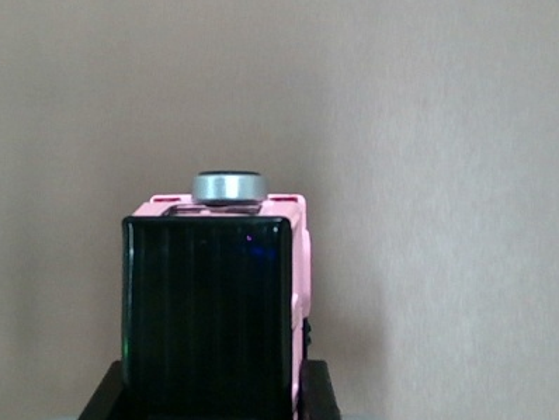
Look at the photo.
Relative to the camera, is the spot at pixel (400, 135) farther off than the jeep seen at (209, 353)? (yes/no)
Yes
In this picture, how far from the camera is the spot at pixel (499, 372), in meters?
0.178 m
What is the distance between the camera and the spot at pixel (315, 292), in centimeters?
18.1 cm
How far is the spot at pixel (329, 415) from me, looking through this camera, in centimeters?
13.0 cm
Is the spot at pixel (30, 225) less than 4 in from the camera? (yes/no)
No
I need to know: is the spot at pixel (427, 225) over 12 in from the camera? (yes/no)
No
